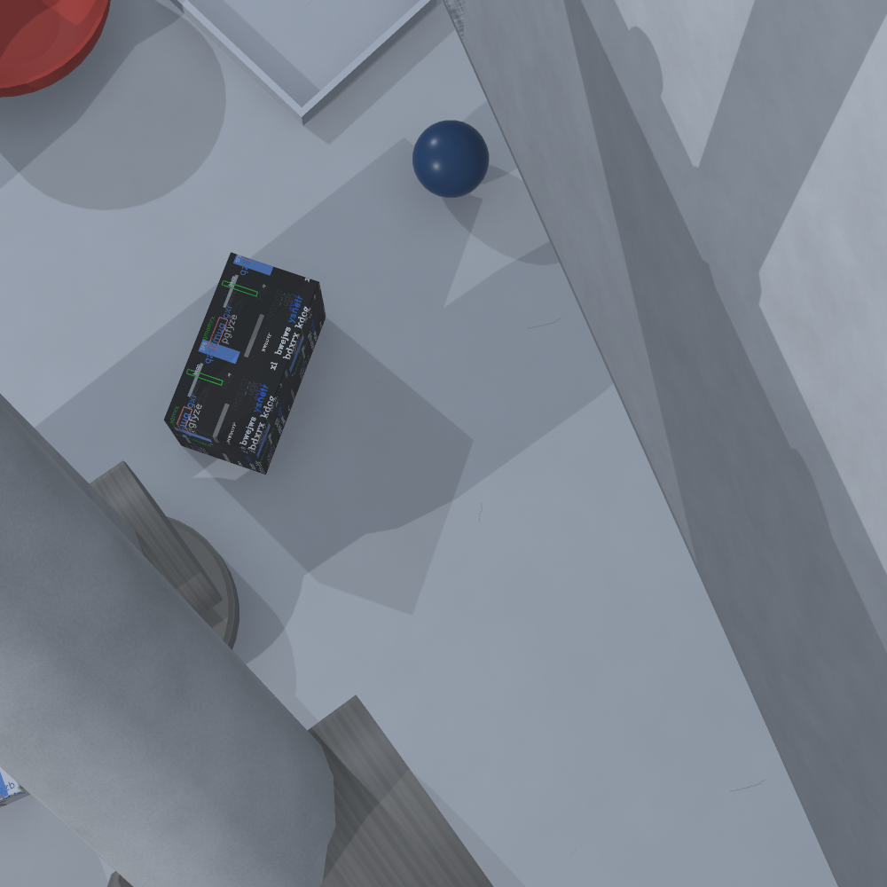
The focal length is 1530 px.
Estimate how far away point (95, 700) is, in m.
0.474
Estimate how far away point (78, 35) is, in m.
1.168
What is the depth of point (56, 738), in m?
0.476
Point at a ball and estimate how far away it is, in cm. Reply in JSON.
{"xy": [451, 159], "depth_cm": 110.2}
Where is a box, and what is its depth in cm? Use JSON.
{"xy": [247, 363], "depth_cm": 103.9}
